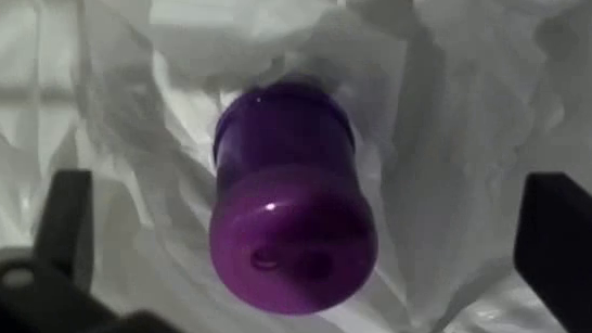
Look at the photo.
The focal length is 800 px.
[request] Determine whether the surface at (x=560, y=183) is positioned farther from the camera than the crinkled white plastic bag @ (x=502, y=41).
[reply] no
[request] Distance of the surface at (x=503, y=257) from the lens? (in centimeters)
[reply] The camera is 28 cm from the surface at (x=503, y=257).
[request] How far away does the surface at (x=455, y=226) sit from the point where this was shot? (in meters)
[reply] 0.27 m from the camera.
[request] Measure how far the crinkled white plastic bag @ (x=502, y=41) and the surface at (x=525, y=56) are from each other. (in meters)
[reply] Best guess: 0.01 m.
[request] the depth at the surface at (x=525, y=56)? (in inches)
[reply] That's 10 in.
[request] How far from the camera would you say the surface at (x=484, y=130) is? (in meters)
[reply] 0.26 m or so.
